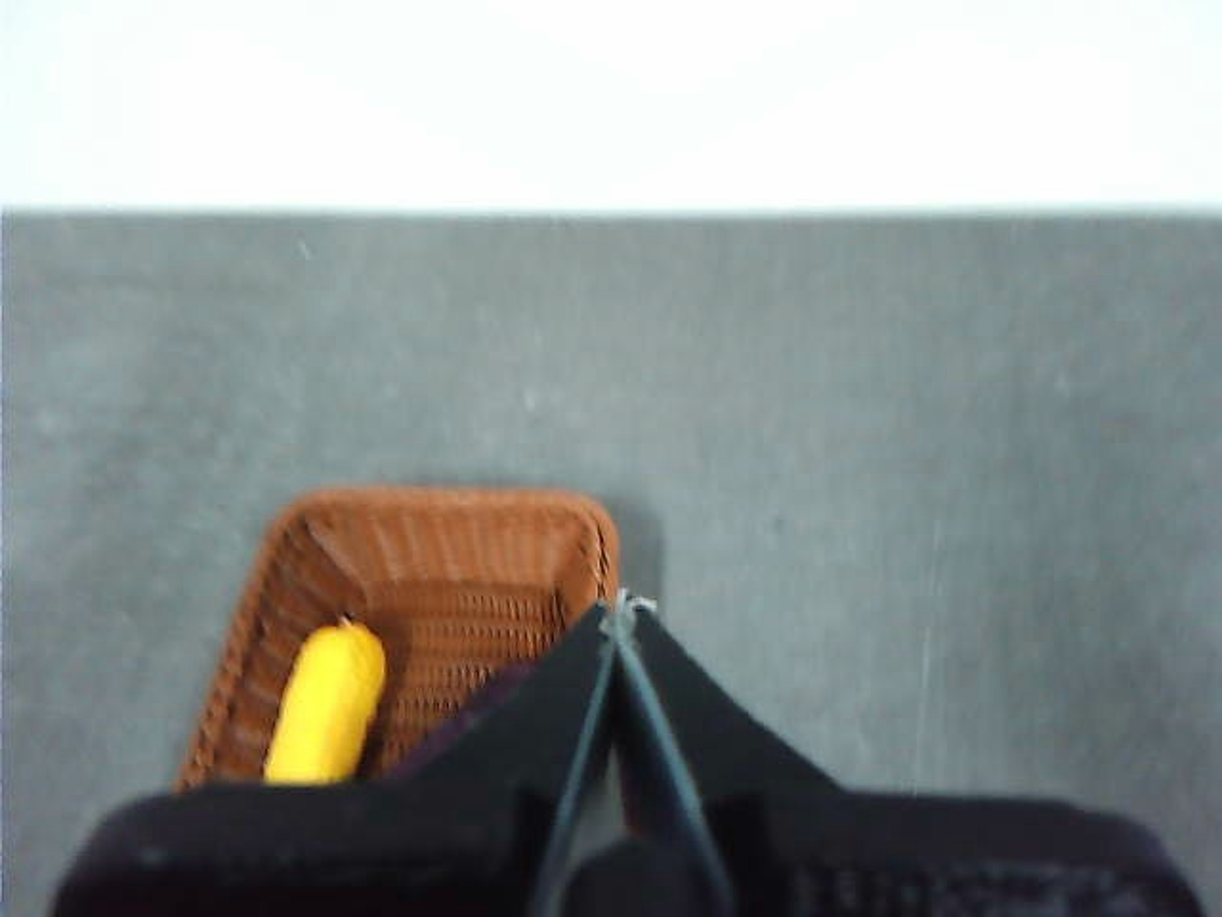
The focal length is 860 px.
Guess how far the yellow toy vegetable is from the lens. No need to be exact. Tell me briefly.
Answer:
43 cm from the camera.
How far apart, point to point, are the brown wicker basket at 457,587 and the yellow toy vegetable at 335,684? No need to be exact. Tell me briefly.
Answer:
~10 cm
